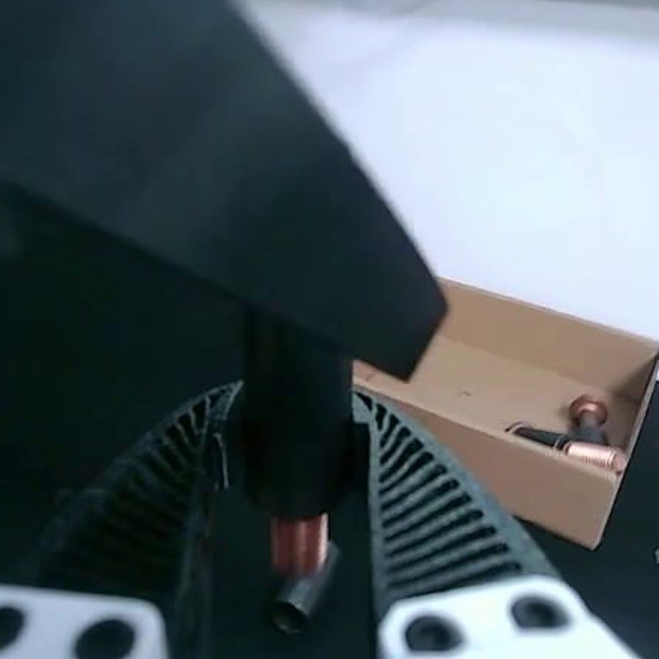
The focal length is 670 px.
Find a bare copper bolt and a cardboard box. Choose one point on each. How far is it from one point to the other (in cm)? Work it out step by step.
Bare copper bolt: pixel (299, 540), depth: about 12.4 cm
Cardboard box: pixel (505, 360), depth: about 43.9 cm
Gap in the image plane: about 11.8 cm
Depth gap = 43.9 - 12.4 = 31.5 cm
Distance = sqrt(gap in the image plane^2 + depth gap^2) = sqrt(11.8^2 + 31.5^2) = 33.6 cm
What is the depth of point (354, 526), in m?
0.296
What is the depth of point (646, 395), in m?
0.360
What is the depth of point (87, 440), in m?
0.342
